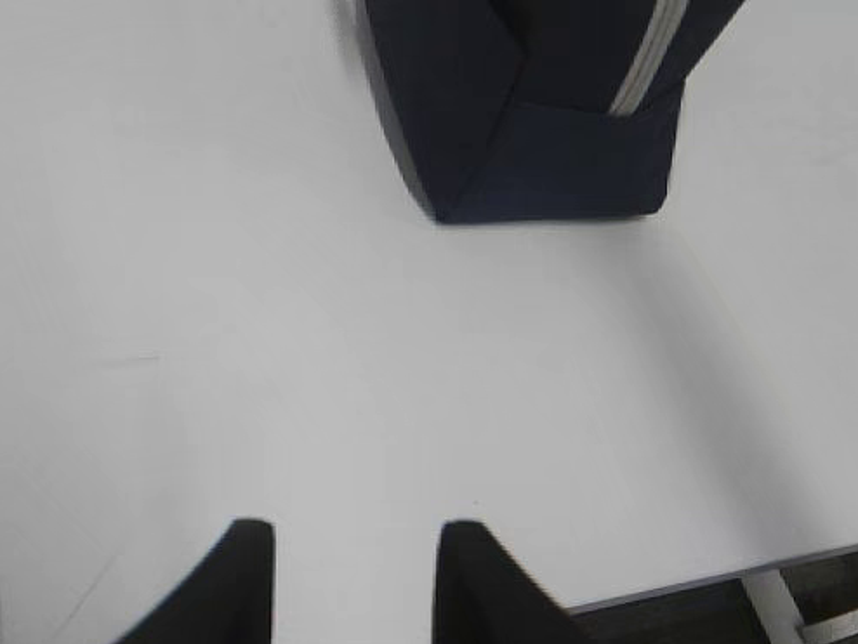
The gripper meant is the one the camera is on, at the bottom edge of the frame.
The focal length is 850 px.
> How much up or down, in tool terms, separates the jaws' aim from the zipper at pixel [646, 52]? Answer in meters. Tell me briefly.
Shift 0.075 m up to line up.
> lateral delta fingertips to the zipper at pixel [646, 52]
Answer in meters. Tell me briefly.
Close to 0.129 m to the right.
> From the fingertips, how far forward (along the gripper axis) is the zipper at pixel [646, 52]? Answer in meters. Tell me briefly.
0.310 m more.
